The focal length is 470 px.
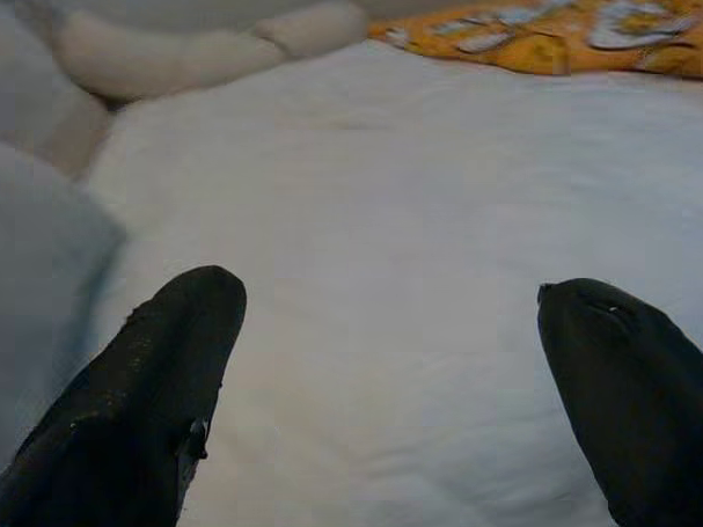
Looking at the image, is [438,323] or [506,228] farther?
[506,228]

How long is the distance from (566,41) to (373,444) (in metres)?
0.785

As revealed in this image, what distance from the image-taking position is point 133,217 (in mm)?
631

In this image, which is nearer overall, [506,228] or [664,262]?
[664,262]

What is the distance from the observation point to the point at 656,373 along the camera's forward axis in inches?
2.67

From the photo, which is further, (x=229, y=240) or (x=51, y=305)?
(x=229, y=240)

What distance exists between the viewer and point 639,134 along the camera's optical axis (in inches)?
22.46

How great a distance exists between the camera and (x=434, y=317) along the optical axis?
1.266 ft

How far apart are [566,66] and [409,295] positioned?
61.0 cm

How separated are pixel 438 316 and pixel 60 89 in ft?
2.908

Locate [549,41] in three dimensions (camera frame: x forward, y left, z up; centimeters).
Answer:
(82.6, -34.8, 39.0)

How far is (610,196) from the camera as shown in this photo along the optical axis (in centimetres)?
48.0

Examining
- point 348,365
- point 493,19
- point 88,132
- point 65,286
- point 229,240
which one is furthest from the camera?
point 493,19

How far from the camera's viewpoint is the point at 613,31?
765 millimetres

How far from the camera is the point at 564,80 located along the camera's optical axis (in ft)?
2.507

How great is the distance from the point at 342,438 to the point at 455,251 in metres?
0.211

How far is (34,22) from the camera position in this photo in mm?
999

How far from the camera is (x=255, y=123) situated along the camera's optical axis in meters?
0.863

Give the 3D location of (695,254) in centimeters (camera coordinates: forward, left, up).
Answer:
(39.6, -28.9, 0.8)

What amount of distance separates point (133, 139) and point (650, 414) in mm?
997

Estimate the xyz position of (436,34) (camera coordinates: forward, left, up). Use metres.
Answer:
(1.117, -0.200, 0.543)

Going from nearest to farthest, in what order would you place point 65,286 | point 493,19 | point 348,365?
point 348,365
point 65,286
point 493,19

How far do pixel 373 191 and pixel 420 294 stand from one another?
20.2cm
